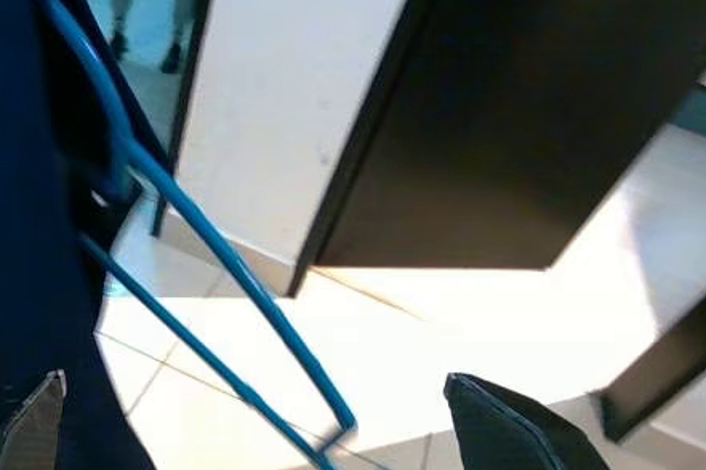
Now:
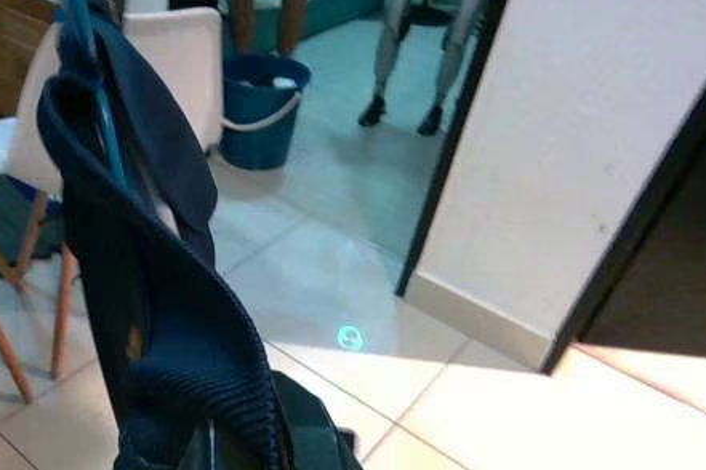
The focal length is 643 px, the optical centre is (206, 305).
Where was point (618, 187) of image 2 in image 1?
[335, 121]
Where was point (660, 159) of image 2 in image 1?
[365, 94]
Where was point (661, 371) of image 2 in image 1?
[381, 284]
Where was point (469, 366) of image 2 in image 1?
[225, 298]
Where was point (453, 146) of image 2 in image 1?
[190, 83]
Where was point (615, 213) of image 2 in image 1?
[334, 145]
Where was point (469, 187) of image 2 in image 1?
[209, 124]
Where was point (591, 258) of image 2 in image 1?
[318, 187]
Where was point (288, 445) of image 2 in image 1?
on the gripper
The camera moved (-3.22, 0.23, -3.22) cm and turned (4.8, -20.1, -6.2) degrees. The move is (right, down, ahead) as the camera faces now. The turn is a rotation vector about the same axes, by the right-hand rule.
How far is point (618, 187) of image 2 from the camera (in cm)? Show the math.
Match in image 1: (335, 121)
Lens distortion: small
Corrected for the turn = (335, 121) rotated by (-4.8, 20.1, 6.2) degrees = (613, 185)
Shift in x = 613 − 618 = -5 px, too small to triangulate
Estimated depth ≈ 107.6 cm
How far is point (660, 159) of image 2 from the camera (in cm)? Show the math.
Match in image 1: (365, 94)
Lens distortion: small
Corrected for the turn = (365, 94) rotated by (-4.8, 20.1, 6.2) degrees = (655, 156)
Shift in x = 655 − 660 = -5 px, too small to triangulate
Estimated depth ≈ 101.3 cm
